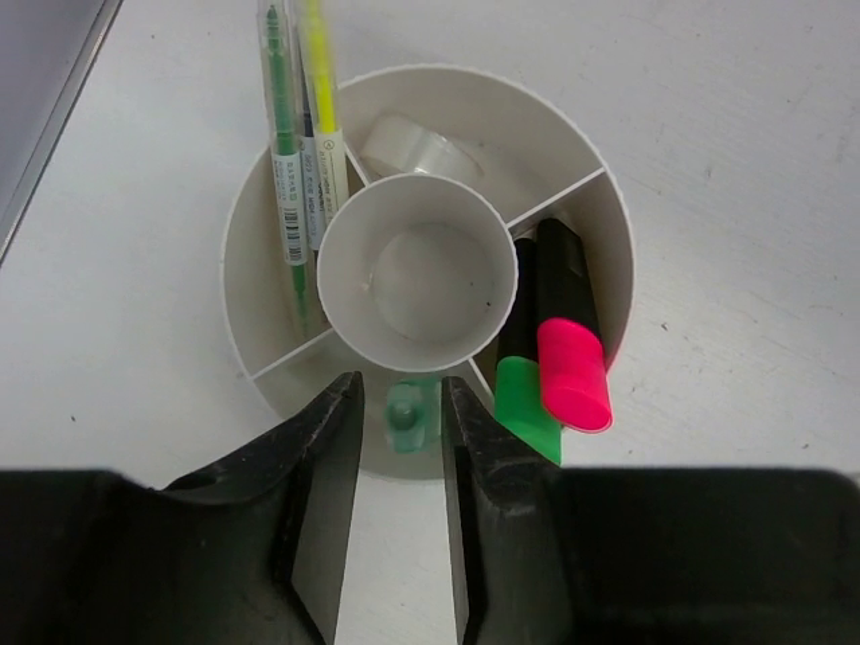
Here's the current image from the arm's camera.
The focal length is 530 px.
Comparing the tape roll seen at column 410, row 145 with the pink-capped highlighter seen at column 575, row 370, the fingertips are nearer to the pink-capped highlighter.
The distance separating the central cup seen at column 419, row 276 from the fingertips is 11.8 centimeters.
The distance separating the green-capped highlighter seen at column 524, row 390 from the fingertips is 4.6 centimeters.
Counting only the direction the gripper points, the white container seen at column 605, row 215 is ahead of the jaw tips by 7.4 centimeters.
Depth-wise, along the approach, the yellow pen seen at column 320, row 109 lies in front of the fingers by 7.5 centimeters.
Seen from the camera, the green pen seen at column 282, row 149 lies at a depth of 17.6 centimeters.
